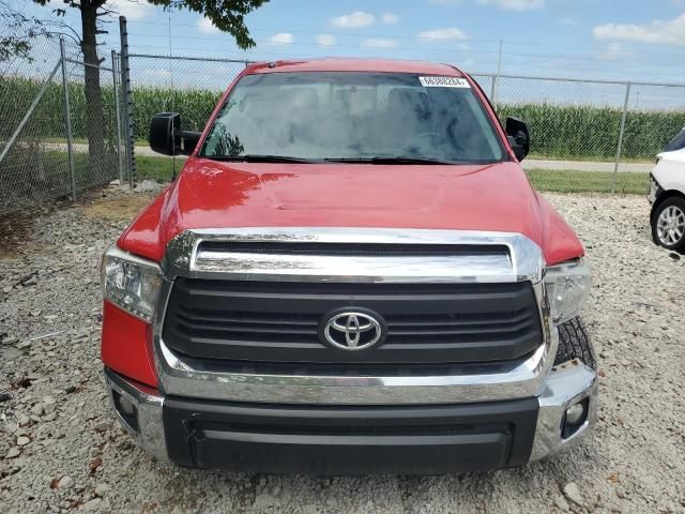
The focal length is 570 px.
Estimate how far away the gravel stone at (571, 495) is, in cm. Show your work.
Endpoints: (569, 482), (579, 505)
Physical size ≈ 11.6 cm
Apparent size = √((579 − 569)² + (505 − 482)²) = 25 px
Distance from the camera = focal length × physical size ÷ apparent size = 570 × 11.6 ÷ 25 = 264.5 cm
